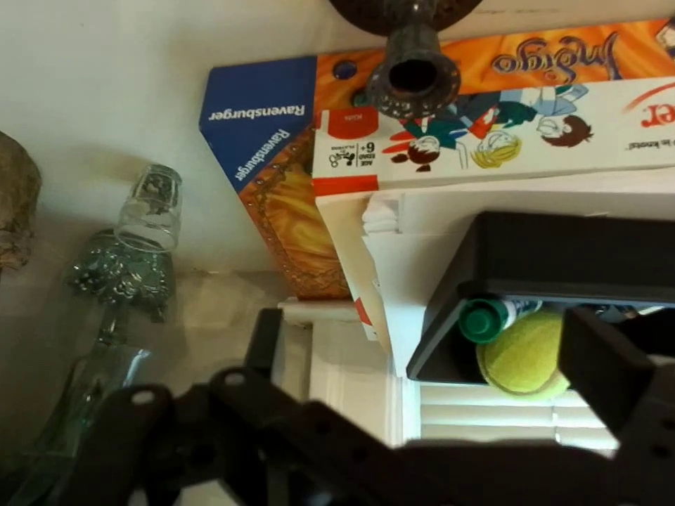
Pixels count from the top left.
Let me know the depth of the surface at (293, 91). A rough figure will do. Roughly 31 centimeters
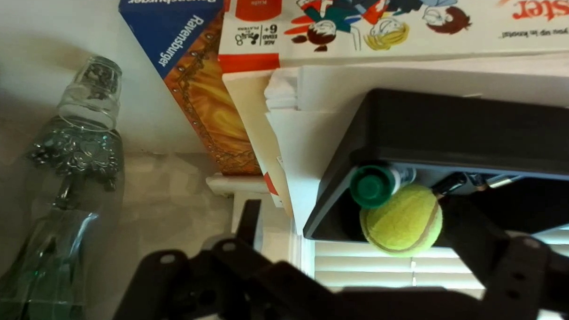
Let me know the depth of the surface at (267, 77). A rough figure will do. Roughly 20 centimeters
